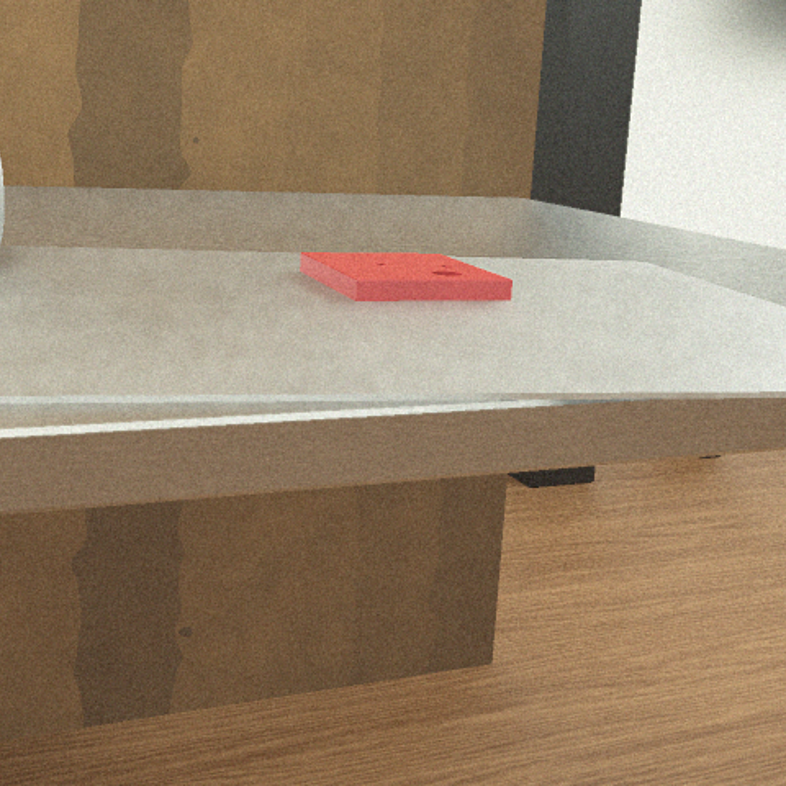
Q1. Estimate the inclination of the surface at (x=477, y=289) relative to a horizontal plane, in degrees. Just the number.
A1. 87

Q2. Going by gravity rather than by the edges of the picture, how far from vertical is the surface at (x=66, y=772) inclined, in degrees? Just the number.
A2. 90

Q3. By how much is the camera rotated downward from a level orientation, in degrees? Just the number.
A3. 14

